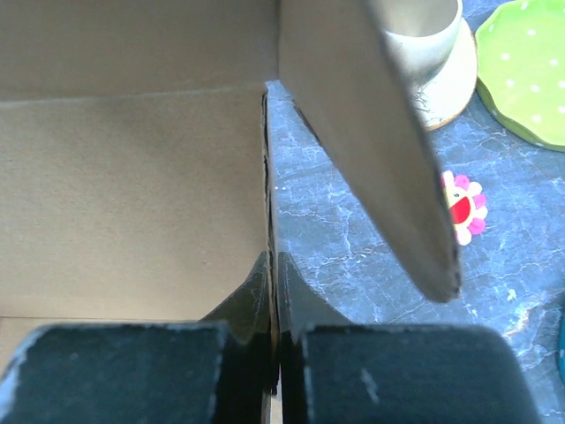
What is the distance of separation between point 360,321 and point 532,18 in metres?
0.390

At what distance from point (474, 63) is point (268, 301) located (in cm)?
36.8

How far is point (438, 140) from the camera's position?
349 mm

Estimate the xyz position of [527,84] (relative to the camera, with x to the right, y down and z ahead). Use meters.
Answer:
(0.261, -0.136, 0.362)

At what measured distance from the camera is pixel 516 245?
1.033ft

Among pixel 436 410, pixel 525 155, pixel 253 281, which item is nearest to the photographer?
pixel 436 410

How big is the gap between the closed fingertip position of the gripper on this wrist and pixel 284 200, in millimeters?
181

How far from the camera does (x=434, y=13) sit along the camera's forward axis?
0.285 metres

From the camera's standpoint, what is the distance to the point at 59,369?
0.032 metres

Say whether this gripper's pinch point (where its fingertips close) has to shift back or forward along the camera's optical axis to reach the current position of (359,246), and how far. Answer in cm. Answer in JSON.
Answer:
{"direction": "forward", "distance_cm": 16.5}

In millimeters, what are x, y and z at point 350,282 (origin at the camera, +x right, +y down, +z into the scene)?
(62, 61, 304)

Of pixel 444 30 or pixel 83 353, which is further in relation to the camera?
pixel 444 30

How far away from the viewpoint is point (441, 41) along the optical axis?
0.273 metres

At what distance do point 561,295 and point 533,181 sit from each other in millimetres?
109

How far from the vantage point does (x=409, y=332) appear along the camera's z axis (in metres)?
0.034

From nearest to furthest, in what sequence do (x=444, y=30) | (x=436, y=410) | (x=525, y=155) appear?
(x=436, y=410) < (x=444, y=30) < (x=525, y=155)

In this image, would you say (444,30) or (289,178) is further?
(289,178)

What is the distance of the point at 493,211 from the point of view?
325mm

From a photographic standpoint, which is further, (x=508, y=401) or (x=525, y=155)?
(x=525, y=155)

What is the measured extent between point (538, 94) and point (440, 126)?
0.131m

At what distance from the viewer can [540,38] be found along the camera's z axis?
1.248 ft

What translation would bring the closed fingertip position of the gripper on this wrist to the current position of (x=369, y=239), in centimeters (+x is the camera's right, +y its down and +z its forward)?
(8.3, 0.4, 16.7)

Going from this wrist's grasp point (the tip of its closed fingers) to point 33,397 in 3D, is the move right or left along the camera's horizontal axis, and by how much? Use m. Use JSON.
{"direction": "left", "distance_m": 0.020}

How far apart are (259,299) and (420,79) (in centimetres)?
28.1

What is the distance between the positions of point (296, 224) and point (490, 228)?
18.1 centimetres

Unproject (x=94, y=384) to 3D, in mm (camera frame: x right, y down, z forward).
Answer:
(-17, 16, 31)

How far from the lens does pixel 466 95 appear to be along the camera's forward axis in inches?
13.27
